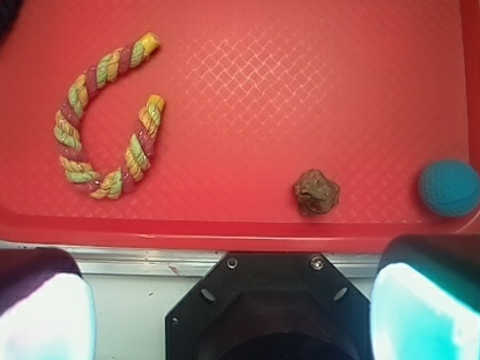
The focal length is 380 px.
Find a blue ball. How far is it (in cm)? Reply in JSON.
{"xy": [449, 187], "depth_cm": 25.8}
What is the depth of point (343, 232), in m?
0.274
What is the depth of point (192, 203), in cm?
29.0
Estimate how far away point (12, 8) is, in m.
0.297
